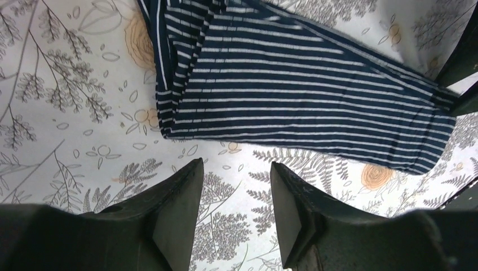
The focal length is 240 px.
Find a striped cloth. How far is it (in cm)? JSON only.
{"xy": [269, 82], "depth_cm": 18.4}
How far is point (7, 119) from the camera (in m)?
0.15
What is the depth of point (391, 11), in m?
0.19
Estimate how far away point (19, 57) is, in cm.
14.2
